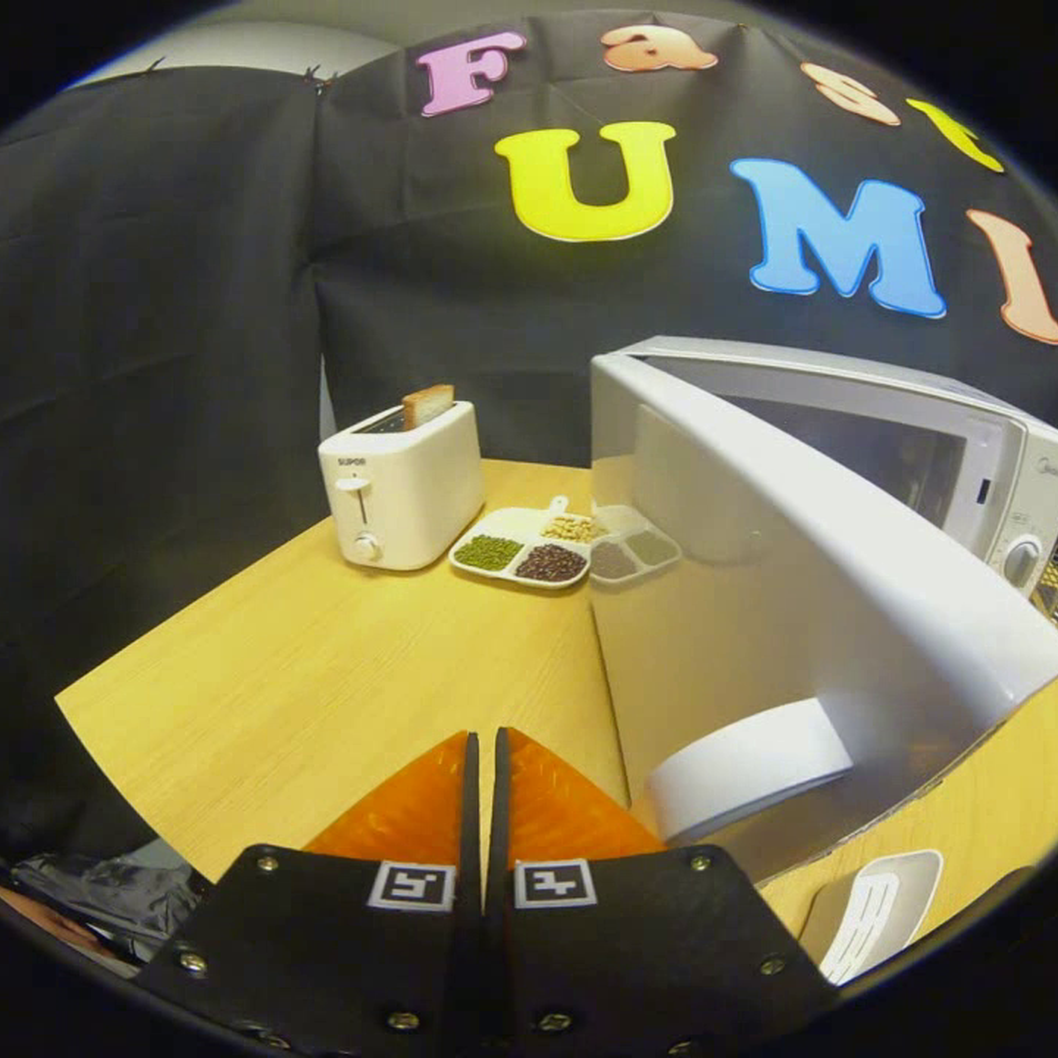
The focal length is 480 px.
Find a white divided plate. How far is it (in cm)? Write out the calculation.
Pixel: (515, 523)
Edge pixels: (453, 565), (565, 541)
Size in the image = sqrt((565 - 453)^2 + (565 - 541)^2) = 115 px
Actual size: about 13.5 cm
Depth = focal length * actual size / size in the image = 480 * 13.5 / 115 = 56.3 cm
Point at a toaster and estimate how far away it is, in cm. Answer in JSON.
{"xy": [403, 482], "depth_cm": 48.1}
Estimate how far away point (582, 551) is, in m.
0.536
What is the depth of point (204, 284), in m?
0.632
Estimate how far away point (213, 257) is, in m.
0.618
